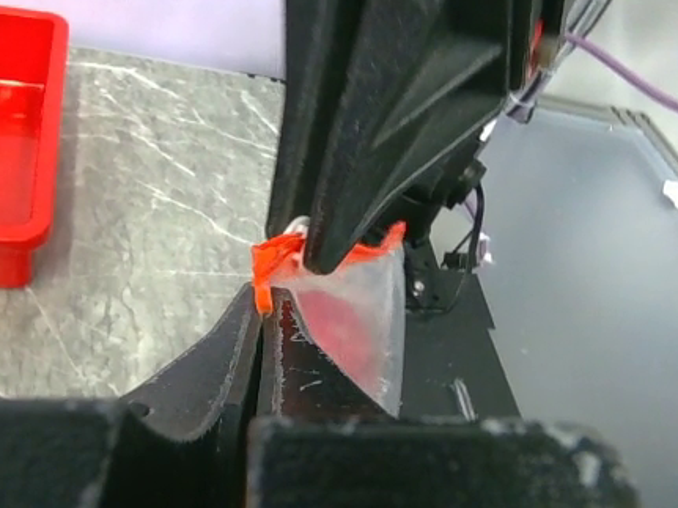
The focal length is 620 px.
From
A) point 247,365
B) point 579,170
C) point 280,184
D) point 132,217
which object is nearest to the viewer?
point 247,365

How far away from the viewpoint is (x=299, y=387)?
0.086 meters

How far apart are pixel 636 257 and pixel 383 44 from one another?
0.689 meters

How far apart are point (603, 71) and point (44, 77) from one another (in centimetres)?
78.3

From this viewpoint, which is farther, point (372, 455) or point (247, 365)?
point (247, 365)

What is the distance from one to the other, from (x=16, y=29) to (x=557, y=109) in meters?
0.728

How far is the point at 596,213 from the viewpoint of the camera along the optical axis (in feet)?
2.539

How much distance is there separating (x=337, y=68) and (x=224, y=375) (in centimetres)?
8.7

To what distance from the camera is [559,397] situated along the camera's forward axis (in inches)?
21.86

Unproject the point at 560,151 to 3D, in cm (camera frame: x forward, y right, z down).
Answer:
(84.9, 29.9, -13.9)

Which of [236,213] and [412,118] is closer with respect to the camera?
[412,118]

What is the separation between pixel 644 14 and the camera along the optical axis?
2.877 feet

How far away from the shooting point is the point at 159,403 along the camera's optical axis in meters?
0.077

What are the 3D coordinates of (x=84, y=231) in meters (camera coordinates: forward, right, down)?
(0.503, -0.215, -0.018)

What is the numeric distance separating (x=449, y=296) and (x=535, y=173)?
289 millimetres

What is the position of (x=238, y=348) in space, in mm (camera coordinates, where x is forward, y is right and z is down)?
(101, -17, 15)

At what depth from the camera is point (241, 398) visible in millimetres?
82

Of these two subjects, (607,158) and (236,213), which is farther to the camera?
(607,158)

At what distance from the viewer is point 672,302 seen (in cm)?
70.3

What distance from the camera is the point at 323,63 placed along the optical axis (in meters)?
0.146

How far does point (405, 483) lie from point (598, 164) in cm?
90.7

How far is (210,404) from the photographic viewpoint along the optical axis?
0.256 feet

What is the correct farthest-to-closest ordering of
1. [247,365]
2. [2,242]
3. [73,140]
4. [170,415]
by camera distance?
1. [73,140]
2. [2,242]
3. [247,365]
4. [170,415]
